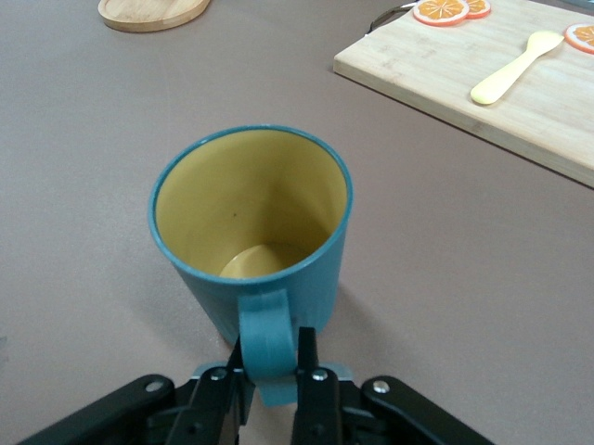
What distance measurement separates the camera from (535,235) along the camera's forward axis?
24.0cm

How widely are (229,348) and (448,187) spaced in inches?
7.52

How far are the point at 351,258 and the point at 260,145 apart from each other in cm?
10.1

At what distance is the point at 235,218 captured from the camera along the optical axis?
7.98 inches

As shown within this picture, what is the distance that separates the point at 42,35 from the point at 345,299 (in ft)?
1.609

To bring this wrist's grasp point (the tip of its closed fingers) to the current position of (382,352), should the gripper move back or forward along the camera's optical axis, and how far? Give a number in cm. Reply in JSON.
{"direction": "forward", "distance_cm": 3.4}

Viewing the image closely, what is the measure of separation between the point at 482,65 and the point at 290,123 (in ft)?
0.625

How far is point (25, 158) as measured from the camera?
0.998 feet

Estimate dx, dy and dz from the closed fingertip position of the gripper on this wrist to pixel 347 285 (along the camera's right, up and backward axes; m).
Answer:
(0.040, 0.026, -0.059)

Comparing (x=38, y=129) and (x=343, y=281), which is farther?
(x=38, y=129)

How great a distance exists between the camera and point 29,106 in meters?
0.349

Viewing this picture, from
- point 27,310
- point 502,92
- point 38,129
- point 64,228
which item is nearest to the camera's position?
point 27,310

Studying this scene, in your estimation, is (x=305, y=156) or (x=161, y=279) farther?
(x=161, y=279)

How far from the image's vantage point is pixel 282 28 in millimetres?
425

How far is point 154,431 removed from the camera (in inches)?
4.17

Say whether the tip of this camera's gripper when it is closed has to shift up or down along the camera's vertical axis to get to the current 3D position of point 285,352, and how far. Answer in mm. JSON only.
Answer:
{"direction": "up", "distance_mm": 20}

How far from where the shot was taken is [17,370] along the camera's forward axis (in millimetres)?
199

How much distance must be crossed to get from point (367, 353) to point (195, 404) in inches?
4.77

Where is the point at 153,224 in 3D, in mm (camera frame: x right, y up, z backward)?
(-56, 1, -136)

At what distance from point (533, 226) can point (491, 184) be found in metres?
0.042

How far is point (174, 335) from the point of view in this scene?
0.208 metres

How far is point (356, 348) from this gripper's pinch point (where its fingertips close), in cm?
5.5

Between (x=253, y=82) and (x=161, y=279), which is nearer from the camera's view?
(x=161, y=279)

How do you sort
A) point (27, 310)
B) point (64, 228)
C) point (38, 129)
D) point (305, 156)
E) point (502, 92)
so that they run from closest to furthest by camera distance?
point (305, 156)
point (27, 310)
point (64, 228)
point (502, 92)
point (38, 129)

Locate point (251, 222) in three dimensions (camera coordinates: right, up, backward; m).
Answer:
(-0.029, 0.002, -0.211)

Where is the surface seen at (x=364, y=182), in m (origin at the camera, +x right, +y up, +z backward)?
(0.049, 0.034, -0.274)

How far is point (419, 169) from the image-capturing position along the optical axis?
0.918 ft
